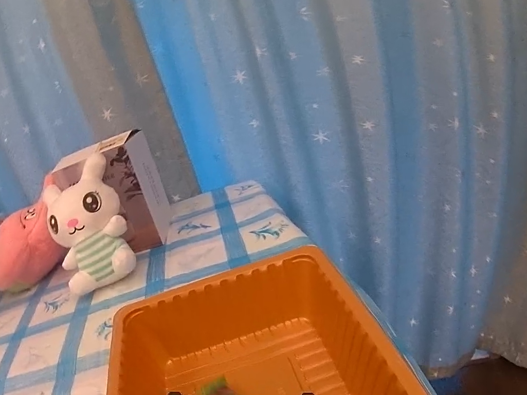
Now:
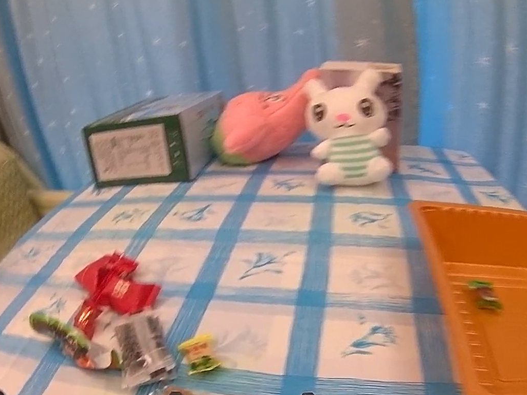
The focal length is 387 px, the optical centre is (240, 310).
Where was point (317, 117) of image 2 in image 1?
[54, 229]
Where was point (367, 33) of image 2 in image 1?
[109, 102]
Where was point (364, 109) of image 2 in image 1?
[90, 204]
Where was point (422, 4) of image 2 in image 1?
[162, 43]
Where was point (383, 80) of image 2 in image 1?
[109, 160]
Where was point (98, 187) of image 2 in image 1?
out of view
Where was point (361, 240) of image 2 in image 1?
[101, 357]
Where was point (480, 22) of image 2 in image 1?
[224, 36]
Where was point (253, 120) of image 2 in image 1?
[14, 247]
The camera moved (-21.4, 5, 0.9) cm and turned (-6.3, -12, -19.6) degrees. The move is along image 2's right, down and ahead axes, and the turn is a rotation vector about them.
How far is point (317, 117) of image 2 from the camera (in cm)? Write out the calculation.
In image 1: (54, 229)
Lens distortion: too large to triangulate
Depth by eye ≈ 51.9 cm
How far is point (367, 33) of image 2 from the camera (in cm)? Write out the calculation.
In image 1: (109, 102)
Lens distortion: too large to triangulate
Depth by eye ≈ 58.4 cm
